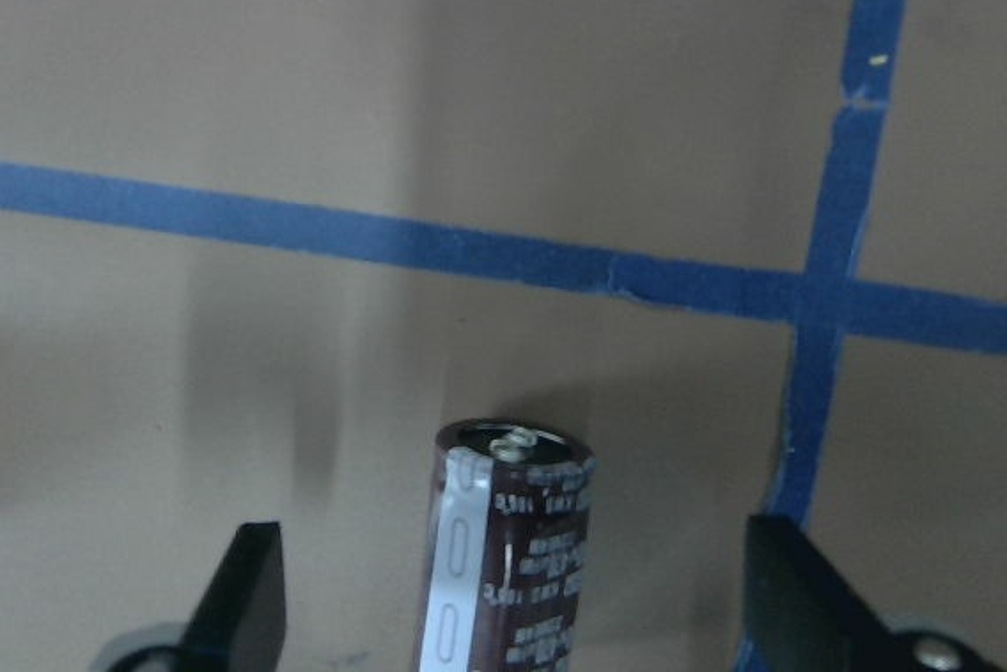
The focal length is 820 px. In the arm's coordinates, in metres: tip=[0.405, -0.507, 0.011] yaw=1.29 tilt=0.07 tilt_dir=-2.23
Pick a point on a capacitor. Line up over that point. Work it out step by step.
Capacitor: at (511, 559)
Where the gripper would land: (508, 543)
Gap right in the image ≈ 0.001 m
Gap up in the image ≈ 0.005 m
Image right, in the arm's axes = (cos(yaw), sin(yaw)) = (cos(1.29), sin(1.29)) = (0.277, 0.961)
Image up, in the arm's axes = (-sin(yaw), cos(yaw)) = (-0.961, 0.277)
Move = gap right * image right + gap up * image up = 0.001 * (0.277, 0.961) + 0.005 * (-0.961, 0.277) = (-0.005, 0.002) m
Target = tip + move = (0.405, -0.507) + (-0.005, 0.002) = (0.400, -0.505) m
Length of the move = sqrt((-0.005)^2 + 0.002^2) = 0.005 m
Lined up before moving (within 0.02 m)? 0.005 < 0.02, so yes
